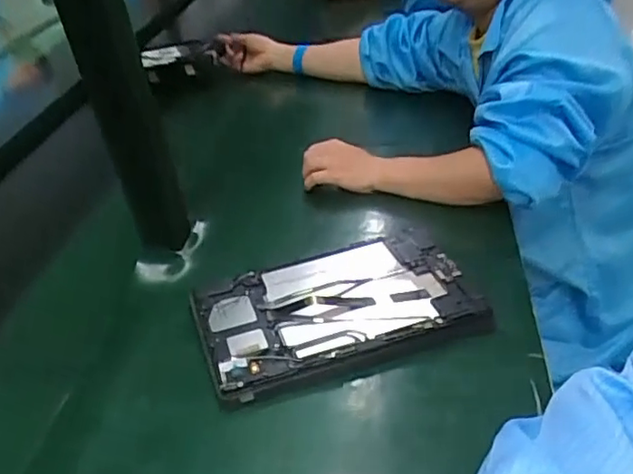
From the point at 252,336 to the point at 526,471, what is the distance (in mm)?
268

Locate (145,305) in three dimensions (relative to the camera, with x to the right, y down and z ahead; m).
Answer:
(-0.165, 0.068, 0.584)

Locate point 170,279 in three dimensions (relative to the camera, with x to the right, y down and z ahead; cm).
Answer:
(-14.6, 4.6, 61.1)

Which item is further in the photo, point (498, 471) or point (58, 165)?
point (58, 165)

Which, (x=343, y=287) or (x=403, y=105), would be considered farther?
(x=403, y=105)

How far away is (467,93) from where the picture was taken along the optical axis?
2.915 feet

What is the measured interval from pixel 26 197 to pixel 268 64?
48.1 centimetres

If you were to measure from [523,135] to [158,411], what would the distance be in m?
0.438

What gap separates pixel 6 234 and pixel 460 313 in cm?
62.9

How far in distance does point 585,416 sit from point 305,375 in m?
0.213

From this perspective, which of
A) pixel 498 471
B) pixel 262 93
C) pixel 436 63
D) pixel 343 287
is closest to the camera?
pixel 498 471

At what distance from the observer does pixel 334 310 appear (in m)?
0.528

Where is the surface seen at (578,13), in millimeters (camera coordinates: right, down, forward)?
(277, -233, 657)

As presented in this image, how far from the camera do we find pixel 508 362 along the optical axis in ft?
1.568

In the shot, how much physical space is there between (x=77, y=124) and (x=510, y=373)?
22.16 inches

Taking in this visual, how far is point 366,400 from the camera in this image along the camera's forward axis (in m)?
0.458

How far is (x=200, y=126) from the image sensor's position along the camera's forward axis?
1.088 metres

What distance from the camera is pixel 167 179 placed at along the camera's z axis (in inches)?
25.65

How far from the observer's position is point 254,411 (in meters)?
0.457

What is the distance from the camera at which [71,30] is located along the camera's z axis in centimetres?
52.5

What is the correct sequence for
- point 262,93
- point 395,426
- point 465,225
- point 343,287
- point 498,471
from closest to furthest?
point 498,471 → point 395,426 → point 343,287 → point 465,225 → point 262,93

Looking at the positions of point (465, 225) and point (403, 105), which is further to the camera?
point (403, 105)

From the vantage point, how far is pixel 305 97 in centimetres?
103.4
